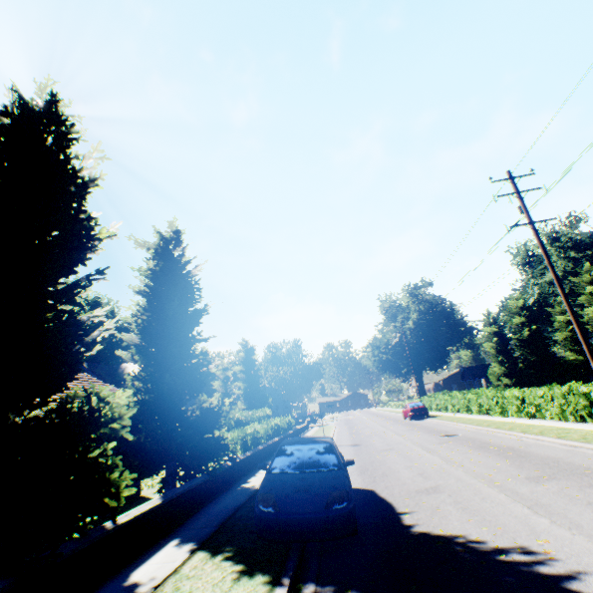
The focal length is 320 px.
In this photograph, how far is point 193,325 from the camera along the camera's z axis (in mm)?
12841

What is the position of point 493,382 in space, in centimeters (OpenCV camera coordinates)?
(2762, 1208, 4541)

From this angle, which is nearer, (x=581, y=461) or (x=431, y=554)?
(x=431, y=554)

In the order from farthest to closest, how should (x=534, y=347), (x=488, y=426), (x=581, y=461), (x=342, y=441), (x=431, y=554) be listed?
(x=534, y=347) > (x=342, y=441) > (x=488, y=426) > (x=581, y=461) > (x=431, y=554)

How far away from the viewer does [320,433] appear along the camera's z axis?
1197 inches

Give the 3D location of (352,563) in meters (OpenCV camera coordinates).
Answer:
(0.88, 4.25, 5.09)

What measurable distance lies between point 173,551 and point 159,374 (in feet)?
20.0

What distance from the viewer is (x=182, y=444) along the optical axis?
11.5 metres

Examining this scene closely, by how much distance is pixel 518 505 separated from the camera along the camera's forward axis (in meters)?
6.51

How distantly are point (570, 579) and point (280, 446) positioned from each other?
17.9ft

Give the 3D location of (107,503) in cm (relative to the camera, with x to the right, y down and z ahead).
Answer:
(-340, 371, 563)

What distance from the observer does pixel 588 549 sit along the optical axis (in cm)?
459

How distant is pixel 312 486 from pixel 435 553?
2.18 metres

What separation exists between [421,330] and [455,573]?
185 feet

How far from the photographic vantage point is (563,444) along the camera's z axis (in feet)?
38.5

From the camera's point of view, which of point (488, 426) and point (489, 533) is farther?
point (488, 426)

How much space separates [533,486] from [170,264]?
12840 millimetres

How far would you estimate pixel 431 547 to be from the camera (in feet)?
17.2

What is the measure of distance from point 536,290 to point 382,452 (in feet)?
187

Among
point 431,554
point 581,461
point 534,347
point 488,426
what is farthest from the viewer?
point 534,347

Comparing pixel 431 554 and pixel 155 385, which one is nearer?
pixel 431 554

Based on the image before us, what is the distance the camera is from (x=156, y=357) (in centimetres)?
1093

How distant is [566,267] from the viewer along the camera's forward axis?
54.0m
